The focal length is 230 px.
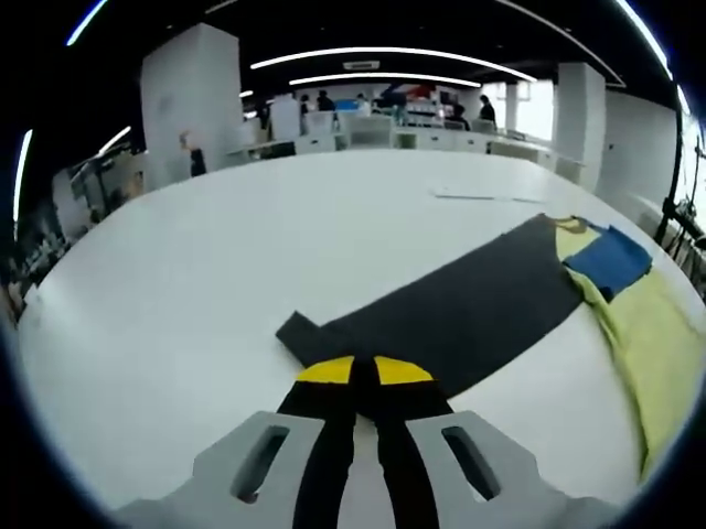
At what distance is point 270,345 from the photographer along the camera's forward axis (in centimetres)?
16.1

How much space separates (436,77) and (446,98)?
1.852m

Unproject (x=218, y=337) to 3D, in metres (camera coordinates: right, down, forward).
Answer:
(-0.122, 0.067, 0.164)

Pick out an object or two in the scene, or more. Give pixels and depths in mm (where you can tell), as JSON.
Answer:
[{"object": "blue sleeve", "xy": [607, 259]}, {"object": "white table", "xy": [221, 252], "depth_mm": 278}, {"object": "thin flat sheet", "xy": [485, 198], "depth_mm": 399}]

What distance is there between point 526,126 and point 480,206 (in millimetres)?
5889

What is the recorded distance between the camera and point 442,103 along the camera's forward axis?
4031 millimetres

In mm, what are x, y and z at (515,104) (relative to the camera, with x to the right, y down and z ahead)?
(3844, -3891, 3946)

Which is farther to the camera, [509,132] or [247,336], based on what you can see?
[509,132]

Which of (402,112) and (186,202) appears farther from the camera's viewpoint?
(402,112)

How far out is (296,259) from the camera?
256 mm

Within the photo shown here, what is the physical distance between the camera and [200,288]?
218mm

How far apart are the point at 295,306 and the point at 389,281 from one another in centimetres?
9.0

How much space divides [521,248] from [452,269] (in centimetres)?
11.7

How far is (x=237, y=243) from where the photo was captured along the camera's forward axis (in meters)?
0.298

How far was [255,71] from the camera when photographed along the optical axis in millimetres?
3834

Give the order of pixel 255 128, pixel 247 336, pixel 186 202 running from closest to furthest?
1. pixel 247 336
2. pixel 186 202
3. pixel 255 128

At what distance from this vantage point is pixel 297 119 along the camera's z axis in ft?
6.336

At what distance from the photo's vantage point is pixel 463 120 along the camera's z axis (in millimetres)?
3489
